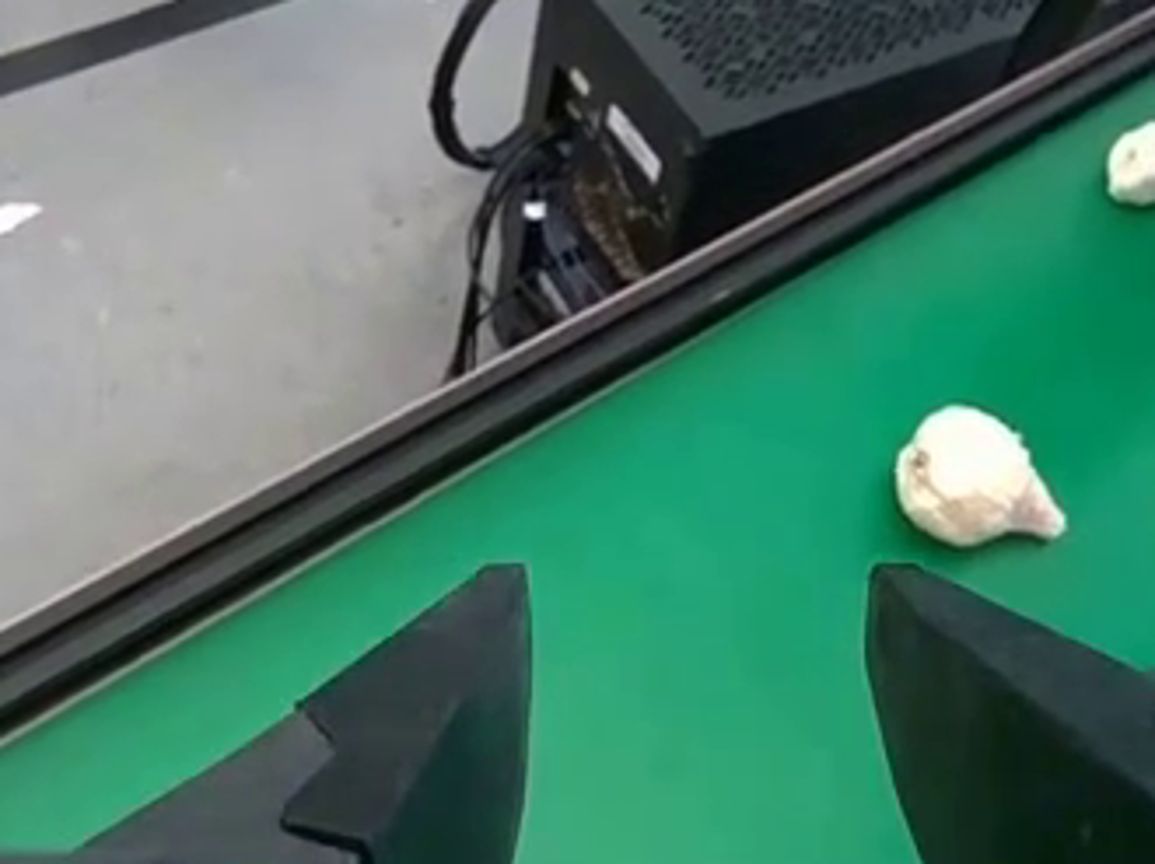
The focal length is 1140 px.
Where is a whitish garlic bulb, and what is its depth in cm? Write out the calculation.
Pixel: (974, 491)
Edge pixels: (928, 416), (998, 538)
Size in the image = √((998 - 928)² + (538 - 416)²) = 141 px
Real size ≈ 4.7 cm
Depth = focal length × real size / size in the image = 1140 × 4.7 / 141 = 38.0 cm
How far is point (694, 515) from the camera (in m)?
0.380
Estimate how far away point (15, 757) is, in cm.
30.5
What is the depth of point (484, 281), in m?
1.240
